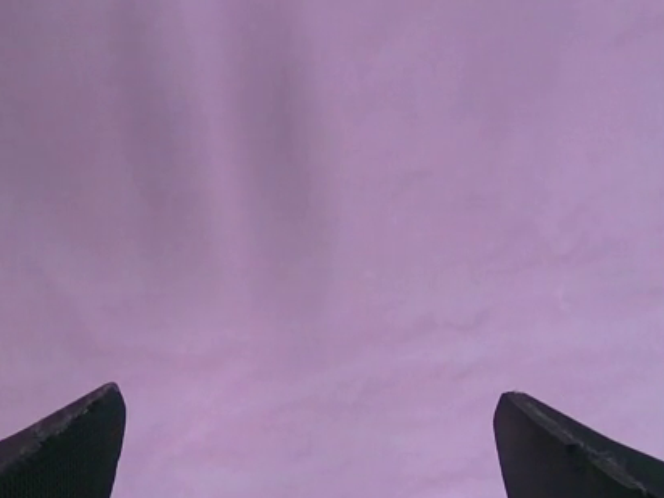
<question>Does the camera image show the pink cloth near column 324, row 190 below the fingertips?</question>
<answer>No.</answer>
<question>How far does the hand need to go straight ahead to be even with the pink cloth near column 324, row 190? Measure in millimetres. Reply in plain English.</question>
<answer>Ignoring sideways offset, the pink cloth is ahead of the fingertips along the gripper's axis by 114 millimeters.</answer>
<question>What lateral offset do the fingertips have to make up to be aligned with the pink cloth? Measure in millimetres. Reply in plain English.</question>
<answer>The left/right gap between the gripper fingers and the pink cloth measures 3 millimeters to the right.</answer>
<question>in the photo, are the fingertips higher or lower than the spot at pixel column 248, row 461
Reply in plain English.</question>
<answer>The fingertips are higher in the photo.</answer>
